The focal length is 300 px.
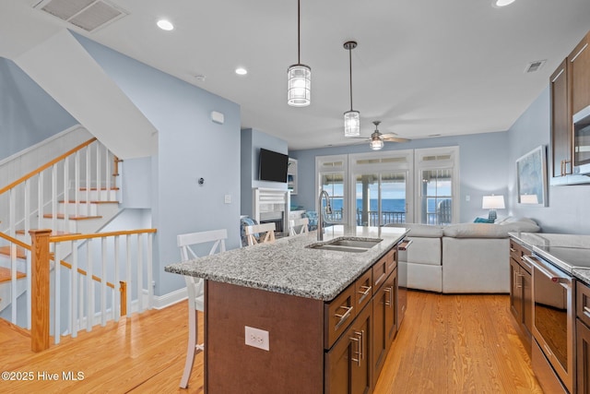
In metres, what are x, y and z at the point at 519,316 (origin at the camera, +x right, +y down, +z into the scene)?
(1.86, 0.99, 2.47)

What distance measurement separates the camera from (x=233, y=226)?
4.33 metres

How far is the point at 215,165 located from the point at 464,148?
18.8 ft

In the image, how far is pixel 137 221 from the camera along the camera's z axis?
3.92 m

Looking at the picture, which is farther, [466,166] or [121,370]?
[466,166]

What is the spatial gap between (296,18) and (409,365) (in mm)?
2764

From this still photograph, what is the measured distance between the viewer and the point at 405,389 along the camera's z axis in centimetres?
190

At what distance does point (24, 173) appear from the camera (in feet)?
12.6

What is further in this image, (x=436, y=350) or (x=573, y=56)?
(x=436, y=350)

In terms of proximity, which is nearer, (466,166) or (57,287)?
(57,287)

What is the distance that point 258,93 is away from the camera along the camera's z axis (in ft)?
13.3

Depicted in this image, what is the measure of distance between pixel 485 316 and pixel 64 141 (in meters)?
5.67

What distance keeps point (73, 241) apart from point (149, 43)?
1881 millimetres

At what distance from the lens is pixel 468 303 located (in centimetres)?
341

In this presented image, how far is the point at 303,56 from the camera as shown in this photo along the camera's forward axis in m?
3.00

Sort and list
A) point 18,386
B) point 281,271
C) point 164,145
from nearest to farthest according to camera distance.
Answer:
point 281,271 → point 18,386 → point 164,145

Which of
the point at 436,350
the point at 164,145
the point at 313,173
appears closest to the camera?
the point at 436,350

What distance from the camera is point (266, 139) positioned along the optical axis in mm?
6660

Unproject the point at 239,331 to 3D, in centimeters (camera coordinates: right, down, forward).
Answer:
(-24, 57, 127)

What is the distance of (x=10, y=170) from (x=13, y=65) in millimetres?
1465

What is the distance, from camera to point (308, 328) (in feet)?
3.62

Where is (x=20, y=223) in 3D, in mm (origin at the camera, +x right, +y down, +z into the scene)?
(-3429, 334, 3742)

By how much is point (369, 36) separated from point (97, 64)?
2.46m
